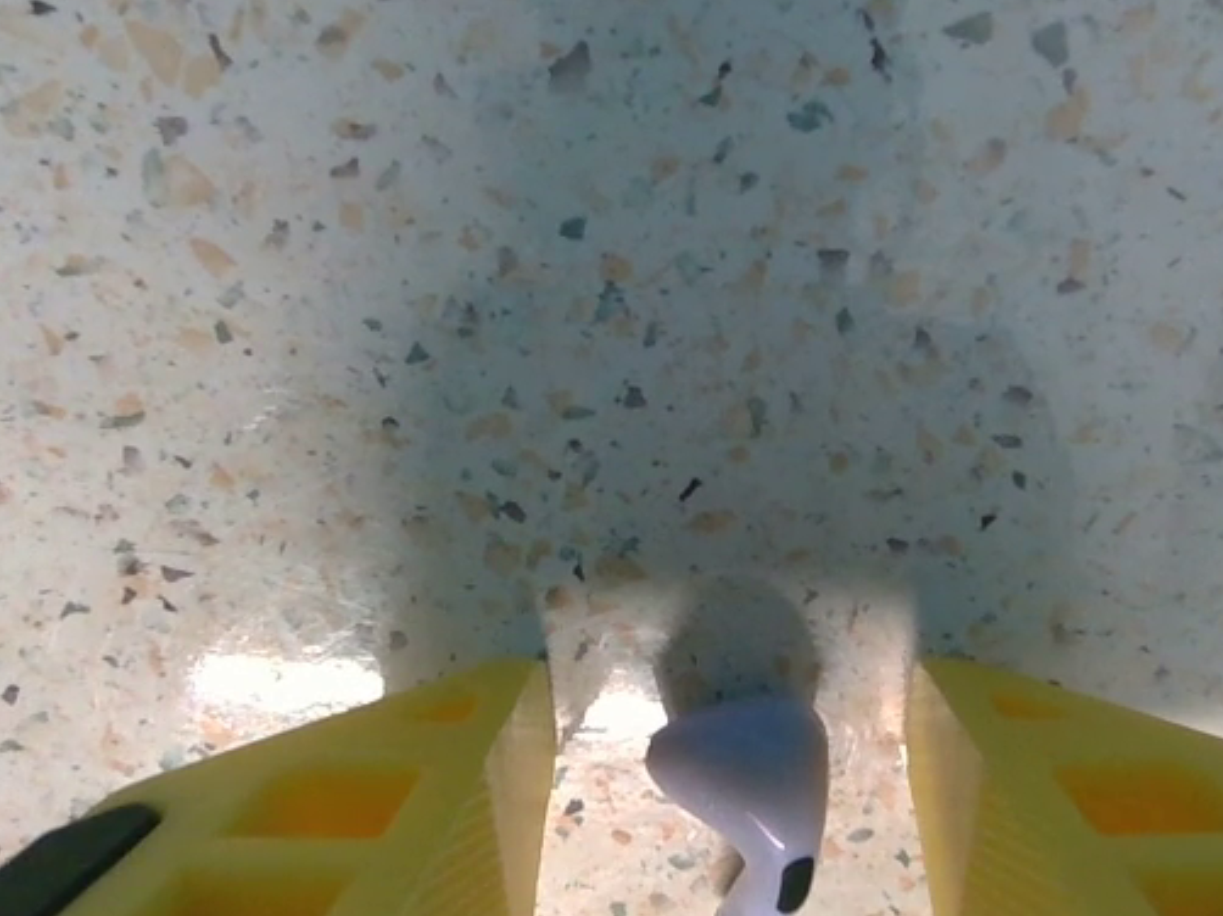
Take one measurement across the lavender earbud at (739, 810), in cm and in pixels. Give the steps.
Physical size ≈ 1.3 cm
Endpoints: (683, 810), (827, 810)
Apparent size = 827 - 683 = 144 px
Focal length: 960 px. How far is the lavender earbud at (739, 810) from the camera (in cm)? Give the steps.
Depth = focal length * physical size / apparent size = 960 * 1.3 / 144 = 8.7 cm
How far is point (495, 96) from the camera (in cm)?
7.7
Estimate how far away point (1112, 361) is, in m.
0.08
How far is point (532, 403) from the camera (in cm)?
8.5
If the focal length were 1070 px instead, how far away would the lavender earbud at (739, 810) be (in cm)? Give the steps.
Depth = focal length * physical size / apparent size = 1070 * 1.3 / 144 = 9.7 cm
